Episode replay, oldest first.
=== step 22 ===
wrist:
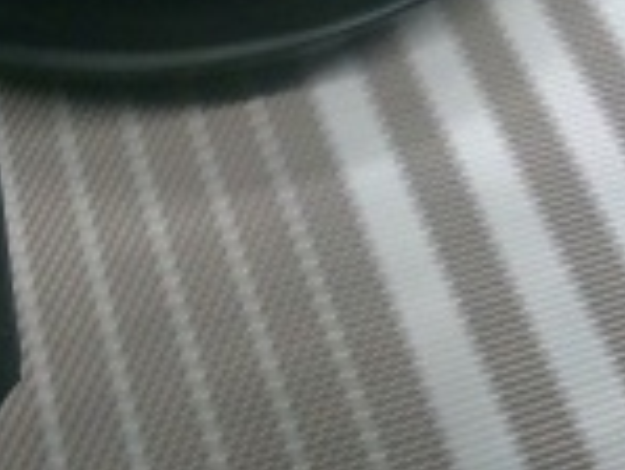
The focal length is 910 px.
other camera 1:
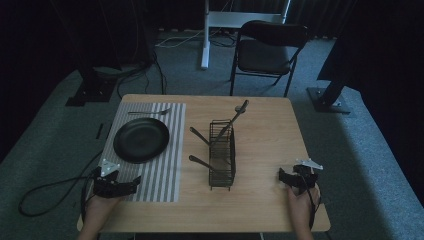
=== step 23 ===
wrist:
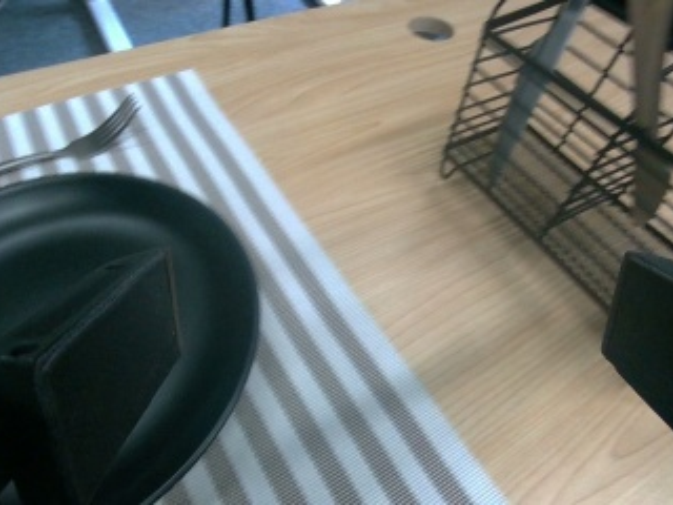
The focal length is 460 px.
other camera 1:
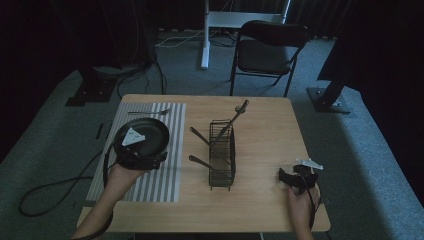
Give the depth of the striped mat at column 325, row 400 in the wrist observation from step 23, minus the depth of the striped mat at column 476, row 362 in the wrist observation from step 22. 81 millimeters
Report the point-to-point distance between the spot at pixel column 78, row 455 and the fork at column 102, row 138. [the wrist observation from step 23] 334 millimeters
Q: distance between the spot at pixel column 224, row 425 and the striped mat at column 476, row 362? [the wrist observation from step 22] 46 millimeters
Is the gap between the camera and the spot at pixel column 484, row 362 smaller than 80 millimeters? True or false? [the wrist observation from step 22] false
